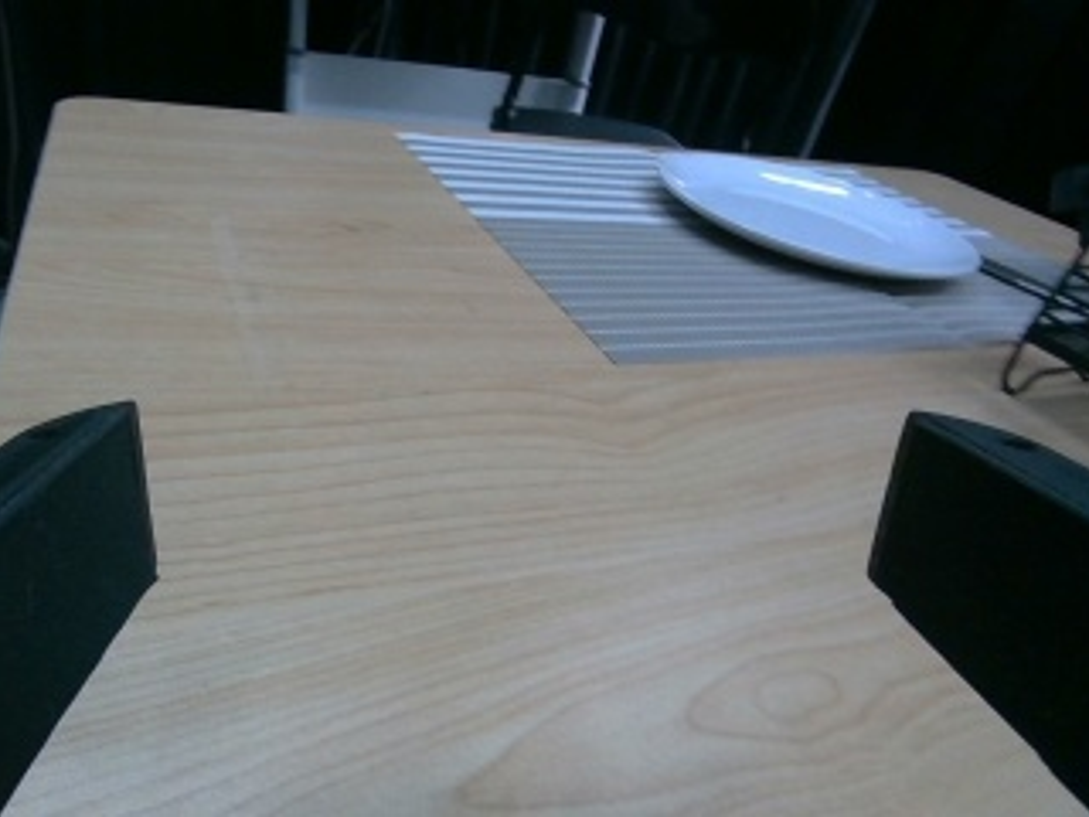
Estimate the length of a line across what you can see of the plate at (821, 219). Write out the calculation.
Actual span ~ 19.5 cm
Edge pixels: (661, 170), (977, 265)
Apparent span = sqrt((977 - 661)**2 + (265 - 170)**2) = 330 px
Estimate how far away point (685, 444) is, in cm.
25.6
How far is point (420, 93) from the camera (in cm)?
186.2
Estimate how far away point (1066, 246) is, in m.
0.581
